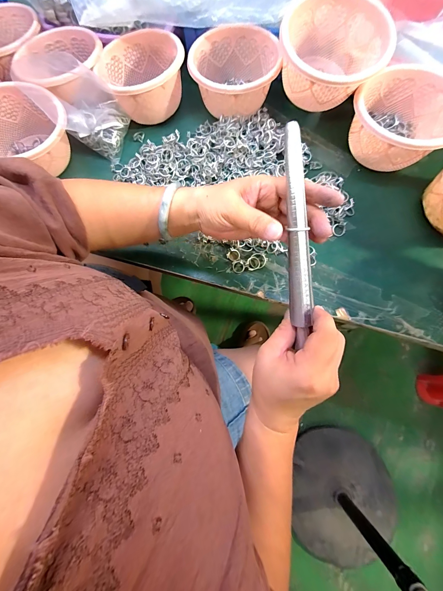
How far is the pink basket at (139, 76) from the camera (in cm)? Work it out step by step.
Endpoints: (147, 28), (146, 125)
Real size ~ 17.0 cm
Apparent size = sqrt((147 - 146)**2 + (125 - 28)**2) = 97 px
Focal length ~ 250 px
Depth = focal length * real size / apparent size = 250 * 17.0 / 97 = 43.8 cm
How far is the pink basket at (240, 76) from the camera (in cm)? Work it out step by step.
Endpoints: (187, 65), (282, 65)
Real size ~ 16.4 cm
Apparent size = 282 - 187 = 95 px
Depth = focal length * real size / apparent size = 250 * 16.4 / 95 = 43.2 cm
